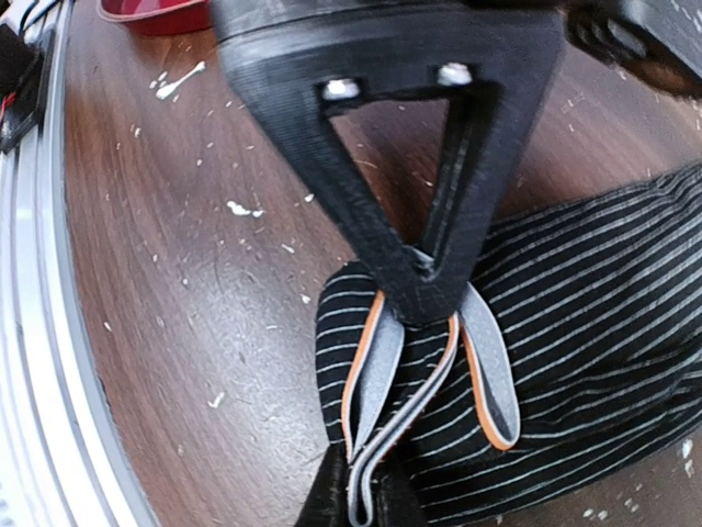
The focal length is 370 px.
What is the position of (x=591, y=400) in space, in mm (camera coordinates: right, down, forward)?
(73, 43, 95)

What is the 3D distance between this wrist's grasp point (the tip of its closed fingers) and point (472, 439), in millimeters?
33

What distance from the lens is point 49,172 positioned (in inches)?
7.09

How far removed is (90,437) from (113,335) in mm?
48

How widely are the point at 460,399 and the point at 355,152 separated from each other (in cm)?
9.8

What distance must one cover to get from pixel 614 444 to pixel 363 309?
94mm

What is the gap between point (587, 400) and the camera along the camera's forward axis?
9.5 centimetres

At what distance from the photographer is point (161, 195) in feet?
0.504

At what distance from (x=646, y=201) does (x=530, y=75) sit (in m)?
0.095

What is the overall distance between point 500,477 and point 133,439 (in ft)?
0.444

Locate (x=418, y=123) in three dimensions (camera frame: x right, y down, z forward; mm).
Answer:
(25, -55, 142)

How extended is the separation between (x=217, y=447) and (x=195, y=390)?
22 millimetres

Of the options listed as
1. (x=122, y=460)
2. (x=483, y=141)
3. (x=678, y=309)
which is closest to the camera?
(x=483, y=141)

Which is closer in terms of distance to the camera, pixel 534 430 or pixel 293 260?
pixel 534 430

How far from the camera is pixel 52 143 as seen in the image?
191mm

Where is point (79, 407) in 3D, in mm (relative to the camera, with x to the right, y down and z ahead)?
(-123, 66, 126)

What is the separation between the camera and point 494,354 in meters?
0.101

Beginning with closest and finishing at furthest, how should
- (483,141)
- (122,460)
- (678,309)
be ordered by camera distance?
(483,141) < (678,309) < (122,460)

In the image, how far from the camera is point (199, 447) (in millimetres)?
115

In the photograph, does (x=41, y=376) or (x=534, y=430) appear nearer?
(x=534, y=430)

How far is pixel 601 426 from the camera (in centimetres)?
9.1

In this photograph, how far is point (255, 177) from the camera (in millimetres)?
147

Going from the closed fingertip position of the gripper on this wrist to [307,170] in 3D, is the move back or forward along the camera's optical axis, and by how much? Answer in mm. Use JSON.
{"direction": "back", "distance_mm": 20}

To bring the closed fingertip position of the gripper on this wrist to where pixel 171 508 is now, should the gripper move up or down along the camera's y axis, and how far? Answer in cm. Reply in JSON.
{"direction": "down", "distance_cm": 4.0}

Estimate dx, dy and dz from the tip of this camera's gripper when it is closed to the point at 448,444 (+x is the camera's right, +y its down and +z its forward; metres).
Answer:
(0.025, -0.001, 0.006)

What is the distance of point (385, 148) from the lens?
0.141 m

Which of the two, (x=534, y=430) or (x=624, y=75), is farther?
(x=624, y=75)
